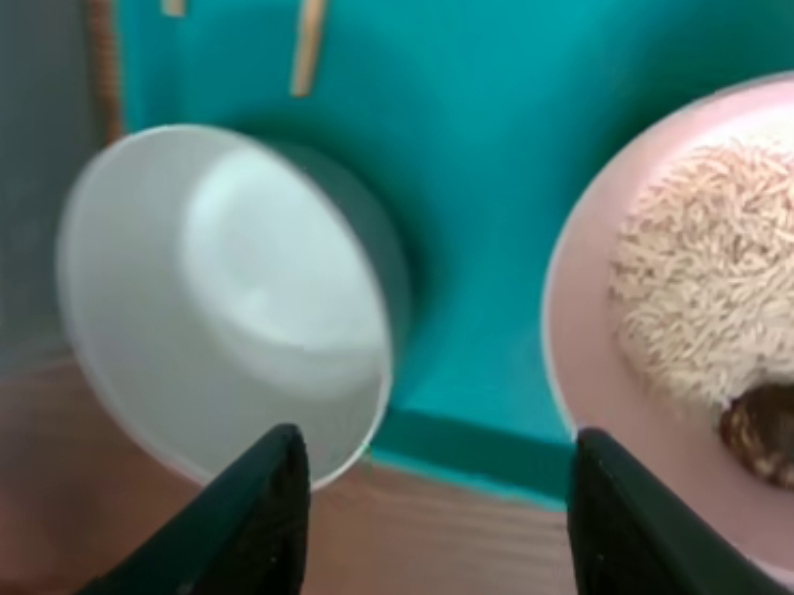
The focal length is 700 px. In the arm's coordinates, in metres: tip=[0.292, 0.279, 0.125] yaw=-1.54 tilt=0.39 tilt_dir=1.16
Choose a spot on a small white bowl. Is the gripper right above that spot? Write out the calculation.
Small white bowl: pixel (232, 302)
Going straight down, the gripper lands at: (551, 274)
Offset right in the image ≈ -0.128 m
Offset up in the image ≈ -0.045 m
Image right, in the arm's axes = (cos(yaw), sin(yaw)) = (cos(-1.54), sin(-1.54)) = (0.031, -1.000)
Image up, in the arm's axes = (-sin(yaw), cos(yaw)) = (1.000, 0.031)
Move = offset right × image right + offset up × image up = -0.128 × (0.031, -1.000) + (-0.045) × (1.000, 0.031) = (-0.049, 0.127) m
Target = tip + move = (0.292, 0.279) + (-0.049, 0.127) = (0.243, 0.406) m
Distance to move = √((-0.049)² + 0.127²) = 0.136 m
Lined up (within 0.02 m)? 0.136 ≥ 0.02, so no
